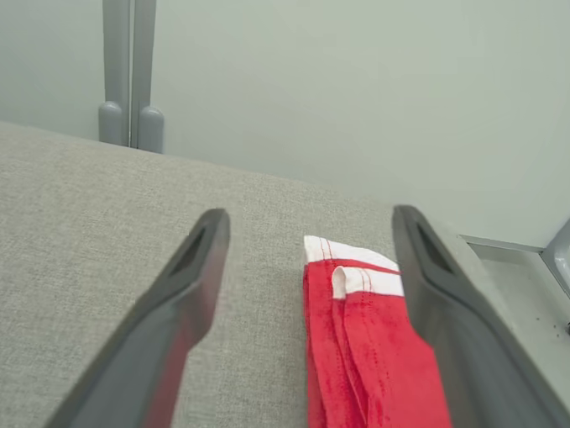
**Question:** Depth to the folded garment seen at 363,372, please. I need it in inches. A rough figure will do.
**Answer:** Approx. 8 inches

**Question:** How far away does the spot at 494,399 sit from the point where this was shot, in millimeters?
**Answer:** Approx. 65 millimeters

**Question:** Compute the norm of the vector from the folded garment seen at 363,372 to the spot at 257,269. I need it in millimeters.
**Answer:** Approx. 119 millimeters

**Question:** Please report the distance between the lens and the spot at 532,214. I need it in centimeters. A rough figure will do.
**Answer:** Approx. 88 centimeters

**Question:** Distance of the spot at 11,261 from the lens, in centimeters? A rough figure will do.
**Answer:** Approx. 26 centimeters

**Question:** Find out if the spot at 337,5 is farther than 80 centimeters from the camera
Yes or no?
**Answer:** No

